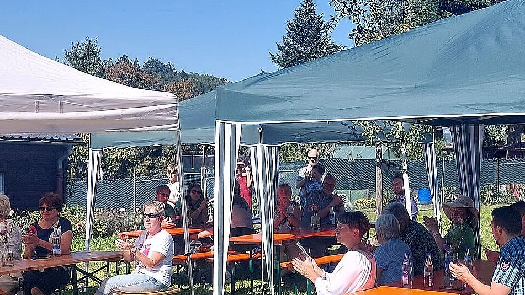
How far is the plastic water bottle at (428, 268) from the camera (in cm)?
564.8
